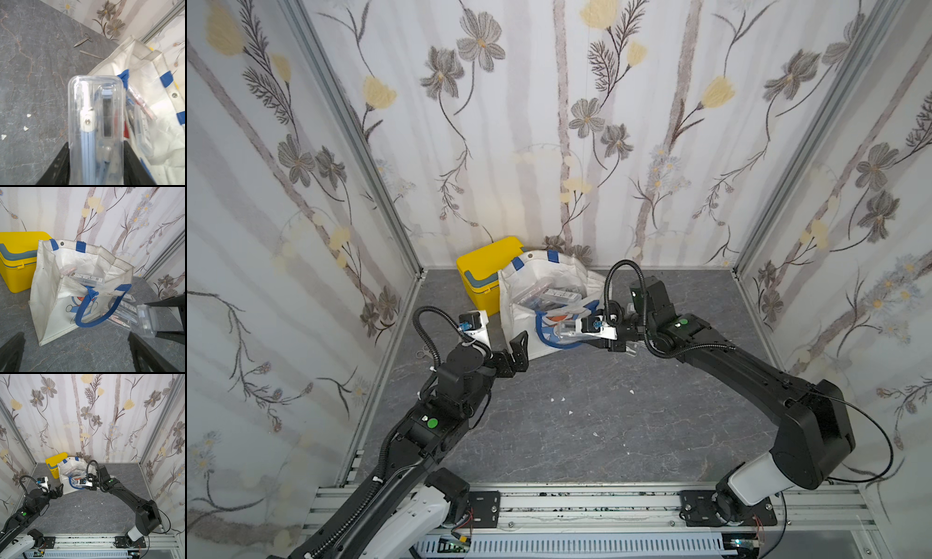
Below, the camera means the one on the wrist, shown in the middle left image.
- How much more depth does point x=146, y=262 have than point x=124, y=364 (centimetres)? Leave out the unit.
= 48.2
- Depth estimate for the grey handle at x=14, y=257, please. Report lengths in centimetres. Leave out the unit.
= 26.1
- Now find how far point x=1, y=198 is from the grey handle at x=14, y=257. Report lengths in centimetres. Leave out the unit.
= 27.6
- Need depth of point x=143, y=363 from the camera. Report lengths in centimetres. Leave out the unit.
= 8.1
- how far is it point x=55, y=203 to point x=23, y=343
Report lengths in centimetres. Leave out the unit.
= 49.7
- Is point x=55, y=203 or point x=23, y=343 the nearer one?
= point x=23, y=343
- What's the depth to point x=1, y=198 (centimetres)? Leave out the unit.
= 34.1
